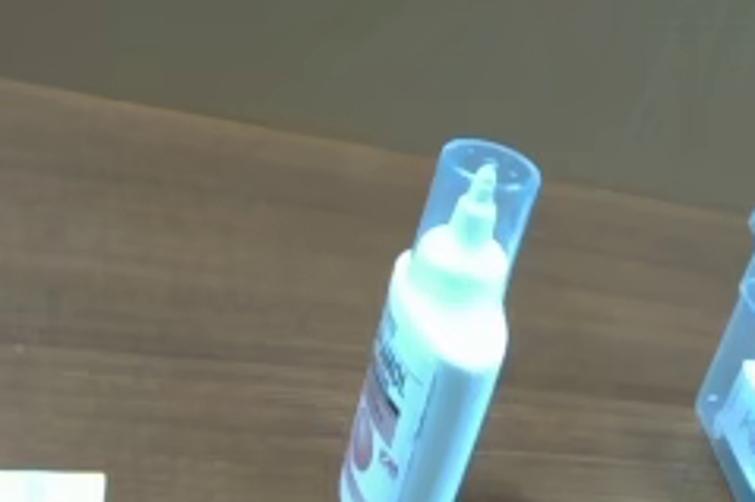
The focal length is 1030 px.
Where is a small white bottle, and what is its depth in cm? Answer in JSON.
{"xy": [443, 333], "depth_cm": 28.8}
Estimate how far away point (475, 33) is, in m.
0.587
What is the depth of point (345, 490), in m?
0.334
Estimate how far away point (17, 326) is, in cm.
38.7
